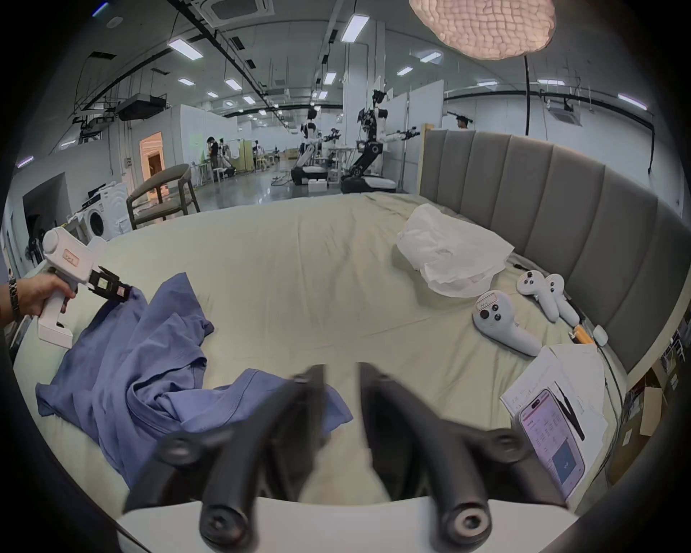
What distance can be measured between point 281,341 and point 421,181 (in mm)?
984

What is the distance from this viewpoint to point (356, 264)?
1.317ft

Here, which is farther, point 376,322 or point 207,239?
point 207,239

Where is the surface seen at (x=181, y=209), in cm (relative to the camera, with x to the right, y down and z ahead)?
(-125.4, -51.5, 117.3)

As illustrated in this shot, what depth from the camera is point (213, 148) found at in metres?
4.864

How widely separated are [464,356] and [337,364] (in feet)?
0.546

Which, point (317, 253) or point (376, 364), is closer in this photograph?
point (376, 364)

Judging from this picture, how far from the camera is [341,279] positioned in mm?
361

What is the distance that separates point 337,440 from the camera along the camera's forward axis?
0.501 ft

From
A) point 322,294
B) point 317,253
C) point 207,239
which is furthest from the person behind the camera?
point 207,239

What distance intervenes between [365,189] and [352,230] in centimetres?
202.5

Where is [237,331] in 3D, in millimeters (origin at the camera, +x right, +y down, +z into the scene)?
(-151, 76, 254)

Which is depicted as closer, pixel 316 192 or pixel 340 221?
pixel 340 221

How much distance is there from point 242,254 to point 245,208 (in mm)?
423

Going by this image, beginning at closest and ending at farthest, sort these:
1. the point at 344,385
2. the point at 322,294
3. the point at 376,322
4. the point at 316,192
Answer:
1. the point at 344,385
2. the point at 376,322
3. the point at 322,294
4. the point at 316,192

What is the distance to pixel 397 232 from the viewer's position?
1.754 ft

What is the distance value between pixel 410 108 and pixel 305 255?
11.127ft

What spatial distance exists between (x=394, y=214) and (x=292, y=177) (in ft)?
11.824

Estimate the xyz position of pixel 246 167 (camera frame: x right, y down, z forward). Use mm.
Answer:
(-3467, -3824, 5933)

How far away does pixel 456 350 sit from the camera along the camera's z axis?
0.237 meters

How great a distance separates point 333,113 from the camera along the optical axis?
18.786 feet

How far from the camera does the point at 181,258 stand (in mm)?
412

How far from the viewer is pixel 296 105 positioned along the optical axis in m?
5.386
